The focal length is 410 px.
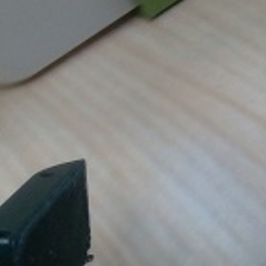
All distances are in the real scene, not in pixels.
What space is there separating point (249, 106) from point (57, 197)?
9.7 cm

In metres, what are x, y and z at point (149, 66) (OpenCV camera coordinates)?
(0.008, -0.027, 0.176)

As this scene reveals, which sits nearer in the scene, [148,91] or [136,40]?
[148,91]

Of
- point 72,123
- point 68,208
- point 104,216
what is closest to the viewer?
point 68,208

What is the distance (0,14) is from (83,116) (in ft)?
0.145

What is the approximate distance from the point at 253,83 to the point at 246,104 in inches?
0.47

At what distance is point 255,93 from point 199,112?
0.024 metres

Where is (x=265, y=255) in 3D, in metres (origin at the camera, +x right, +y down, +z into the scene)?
(0.040, 0.037, 0.117)

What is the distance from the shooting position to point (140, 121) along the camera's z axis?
15.7 centimetres

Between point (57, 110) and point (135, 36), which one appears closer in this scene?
point (57, 110)

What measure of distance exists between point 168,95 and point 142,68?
19mm

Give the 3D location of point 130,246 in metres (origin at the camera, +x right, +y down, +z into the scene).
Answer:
(0.000, 0.035, 0.126)

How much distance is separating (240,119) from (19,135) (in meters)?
0.083

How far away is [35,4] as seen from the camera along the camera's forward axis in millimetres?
157

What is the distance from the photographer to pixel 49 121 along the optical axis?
6.42 inches

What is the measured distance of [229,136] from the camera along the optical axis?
147 mm

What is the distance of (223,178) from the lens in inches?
5.36

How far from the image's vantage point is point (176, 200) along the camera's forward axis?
134mm

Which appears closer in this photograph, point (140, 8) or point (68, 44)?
point (68, 44)

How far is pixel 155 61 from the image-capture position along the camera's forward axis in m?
0.177

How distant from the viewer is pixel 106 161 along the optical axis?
0.484 feet

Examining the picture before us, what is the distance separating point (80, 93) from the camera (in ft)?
0.559

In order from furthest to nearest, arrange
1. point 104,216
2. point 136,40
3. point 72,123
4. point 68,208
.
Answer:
point 136,40, point 72,123, point 104,216, point 68,208
